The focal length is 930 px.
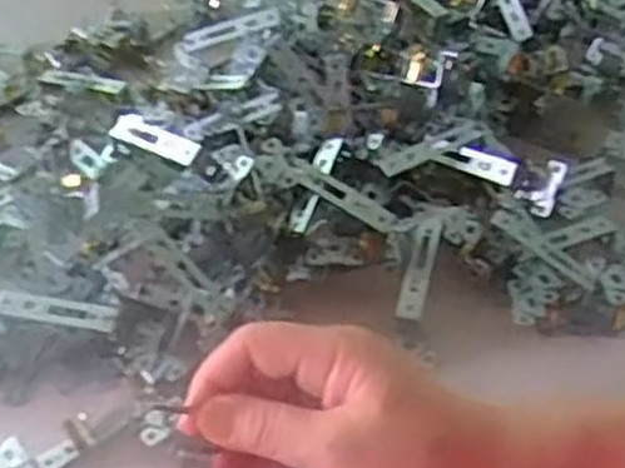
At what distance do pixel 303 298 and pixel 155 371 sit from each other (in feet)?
0.33

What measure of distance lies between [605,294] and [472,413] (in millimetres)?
183

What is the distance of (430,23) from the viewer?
689mm

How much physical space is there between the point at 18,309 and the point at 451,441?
244mm

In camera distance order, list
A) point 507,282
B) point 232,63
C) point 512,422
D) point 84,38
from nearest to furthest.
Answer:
point 512,422 < point 507,282 < point 232,63 < point 84,38

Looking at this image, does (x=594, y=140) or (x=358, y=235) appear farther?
(x=594, y=140)

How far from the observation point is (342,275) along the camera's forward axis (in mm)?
542

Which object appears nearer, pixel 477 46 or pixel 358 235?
pixel 358 235

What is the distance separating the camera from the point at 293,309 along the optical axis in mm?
546

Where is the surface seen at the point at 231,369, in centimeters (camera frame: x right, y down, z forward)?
(-3.6, 6.0, 41.3)

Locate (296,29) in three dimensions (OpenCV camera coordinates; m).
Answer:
(-0.011, -0.137, 0.619)

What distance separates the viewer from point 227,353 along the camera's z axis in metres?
0.41

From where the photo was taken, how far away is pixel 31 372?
0.52 m

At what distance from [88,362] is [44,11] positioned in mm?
418

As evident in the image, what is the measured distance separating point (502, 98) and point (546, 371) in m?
0.21

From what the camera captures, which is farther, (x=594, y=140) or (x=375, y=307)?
(x=594, y=140)

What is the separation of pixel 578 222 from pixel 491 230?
58 mm

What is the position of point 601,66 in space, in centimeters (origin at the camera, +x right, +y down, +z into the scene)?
(20.8, -12.0, 66.3)

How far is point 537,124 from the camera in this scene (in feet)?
2.12

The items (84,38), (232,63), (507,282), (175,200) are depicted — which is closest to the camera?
(175,200)

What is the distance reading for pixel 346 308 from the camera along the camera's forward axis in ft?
1.78

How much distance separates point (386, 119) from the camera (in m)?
0.61

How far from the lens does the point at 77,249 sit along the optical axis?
0.50 m
